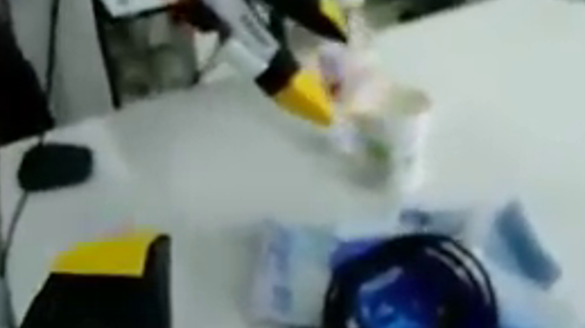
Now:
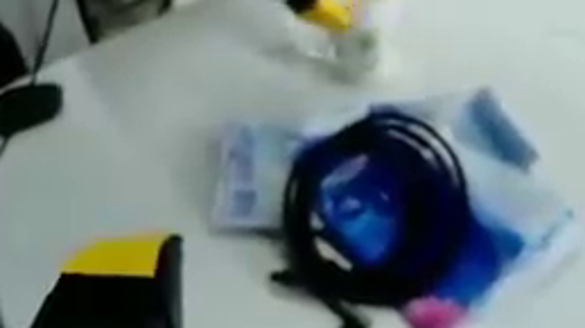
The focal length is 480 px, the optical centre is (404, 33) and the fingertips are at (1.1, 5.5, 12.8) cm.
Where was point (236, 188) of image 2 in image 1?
[274, 284]
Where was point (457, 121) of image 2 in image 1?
[486, 236]
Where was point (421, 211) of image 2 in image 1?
[452, 324]
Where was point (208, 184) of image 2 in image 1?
[246, 276]
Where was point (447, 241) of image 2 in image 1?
out of view
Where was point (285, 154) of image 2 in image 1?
[324, 259]
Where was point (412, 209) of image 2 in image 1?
[443, 321]
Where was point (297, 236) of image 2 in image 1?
out of view
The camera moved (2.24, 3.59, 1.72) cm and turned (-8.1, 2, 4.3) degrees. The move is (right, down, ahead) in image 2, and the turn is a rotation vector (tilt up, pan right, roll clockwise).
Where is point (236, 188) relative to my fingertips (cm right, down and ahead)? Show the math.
Match in image 1: (274, 284)
Lens distortion: noticeable, but triangulation still works here
Without the rotation = (274, 284) rotated by (8.1, -2, -4.3) degrees = (280, 214)
Parallax in x = 280 - 236 = 44 px
Pixels from centre = 280 - 404 = -124 px
Depth = (focal length * move right - pixels from centre * move ahead) / parallax = (480 * 2.24 - (-124) * 1.72) / 44 = (1075.2 - (-213.28)) / 44 = 1288.48 / 44 = 29.3 cm
Right of the camera ≈ -11.2 cm
Down from the camera ≈ 10.3 cm
Offset = (right, down, depth) - fingertips = (-11.2, 10.3, 29.3) - (1.1, 5.5, 12.8) = (-12.3, 4.8, 16.5) cm
Is that point where the fingertips would close? no
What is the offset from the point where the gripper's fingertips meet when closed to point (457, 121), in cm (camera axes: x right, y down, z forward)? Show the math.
Match in image 1: (486, 236)
Lens distortion: too large to triangulate
Depth by eye ≈ 36.2 cm
Right of the camera = (x - centre x) * depth / focal length = (457 - 404) * 36.2 / 480 = 4.0 cm
Down from the camera = (y - centre y) * depth / focal length = (121 - 33) * 36.2 / 480 = 6.6 cm
Offset = (right, down, depth) - fingertips = (4.0, 6.6, 36.2) - (1.1, 5.5, 12.8) = (2.9, 1.1, 23.4) cm
Is that point where the fingertips would close? no
